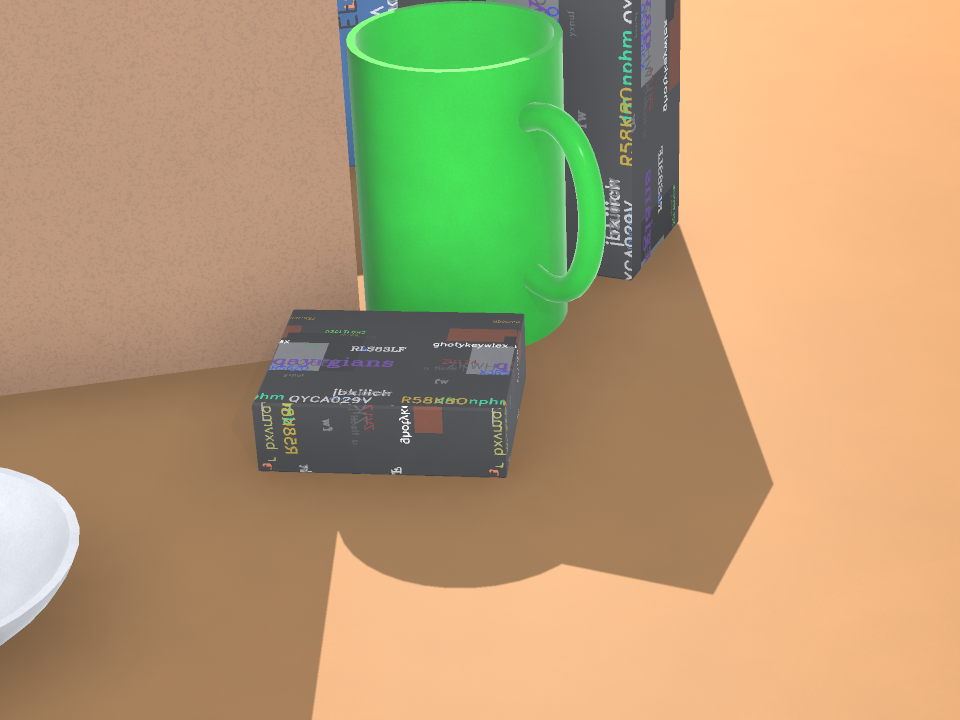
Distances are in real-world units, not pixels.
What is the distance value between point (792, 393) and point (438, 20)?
199 millimetres

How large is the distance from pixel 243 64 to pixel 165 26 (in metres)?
0.030

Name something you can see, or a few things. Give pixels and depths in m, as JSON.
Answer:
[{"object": "box", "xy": [392, 393], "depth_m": 0.675}]

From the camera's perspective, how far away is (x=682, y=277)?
807 millimetres

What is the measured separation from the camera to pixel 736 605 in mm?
606

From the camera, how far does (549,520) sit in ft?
2.138

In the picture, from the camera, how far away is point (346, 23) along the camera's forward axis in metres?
0.890

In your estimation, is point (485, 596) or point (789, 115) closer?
point (485, 596)

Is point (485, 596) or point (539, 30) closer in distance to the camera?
point (485, 596)

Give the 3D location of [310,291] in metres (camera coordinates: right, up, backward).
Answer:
(-0.064, 0.026, -0.748)

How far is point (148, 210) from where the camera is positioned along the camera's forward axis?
0.720m

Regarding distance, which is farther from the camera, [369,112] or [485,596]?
[369,112]

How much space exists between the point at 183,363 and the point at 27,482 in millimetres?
124

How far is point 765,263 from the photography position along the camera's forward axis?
2.676 feet

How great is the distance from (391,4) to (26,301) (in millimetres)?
249

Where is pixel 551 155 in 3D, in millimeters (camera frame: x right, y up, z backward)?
(26, 76, -737)

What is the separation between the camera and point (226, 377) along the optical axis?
74.7cm

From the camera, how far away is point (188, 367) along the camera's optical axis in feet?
2.467
